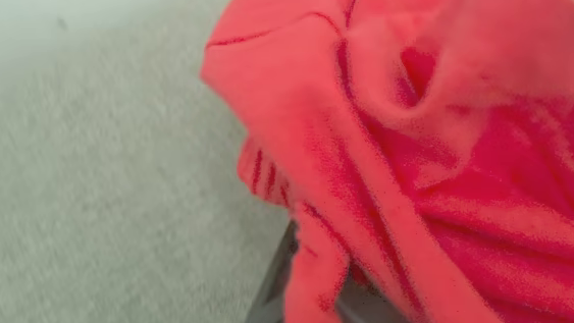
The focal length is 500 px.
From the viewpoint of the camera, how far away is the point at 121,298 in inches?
5.92

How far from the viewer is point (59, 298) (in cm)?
15.1

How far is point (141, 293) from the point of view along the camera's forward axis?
0.495ft

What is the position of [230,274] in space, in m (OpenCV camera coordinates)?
(-0.017, 0.035, 0.153)

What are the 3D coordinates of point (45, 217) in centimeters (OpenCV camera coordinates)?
(-8.1, 1.9, 16.8)

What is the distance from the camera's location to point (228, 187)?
0.171m

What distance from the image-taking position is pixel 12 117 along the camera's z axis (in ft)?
0.644

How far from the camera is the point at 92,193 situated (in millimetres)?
173

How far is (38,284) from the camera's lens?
0.506ft

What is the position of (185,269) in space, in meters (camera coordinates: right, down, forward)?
(-0.032, 0.034, 0.155)

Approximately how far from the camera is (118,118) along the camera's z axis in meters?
0.192

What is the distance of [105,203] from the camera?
0.559ft
